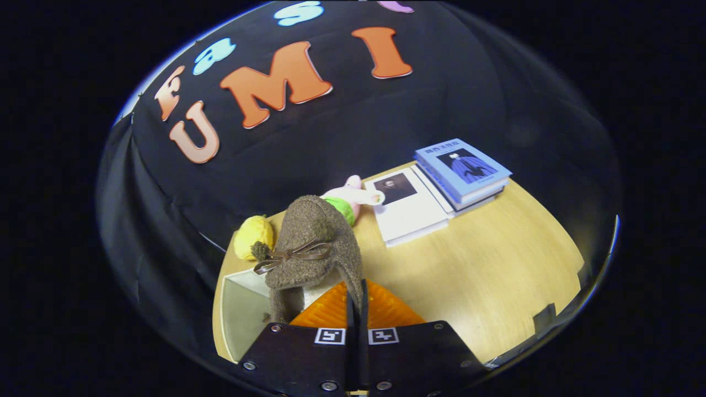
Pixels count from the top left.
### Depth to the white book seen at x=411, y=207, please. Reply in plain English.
Close to 0.451 m.

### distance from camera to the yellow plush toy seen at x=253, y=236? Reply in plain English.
The yellow plush toy seen at x=253, y=236 sits about 0.519 m away.

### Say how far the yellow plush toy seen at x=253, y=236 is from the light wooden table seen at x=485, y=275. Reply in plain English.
Estimated: 0.650 m.

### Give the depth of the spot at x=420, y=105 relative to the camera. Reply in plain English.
Roughly 0.568 m.

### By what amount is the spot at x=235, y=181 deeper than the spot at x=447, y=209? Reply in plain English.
About 0.307 m further away.

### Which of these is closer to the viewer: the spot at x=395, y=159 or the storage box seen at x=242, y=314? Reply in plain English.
The storage box seen at x=242, y=314, by the look of it.

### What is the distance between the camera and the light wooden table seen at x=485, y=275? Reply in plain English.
Its depth is about 0.271 m.

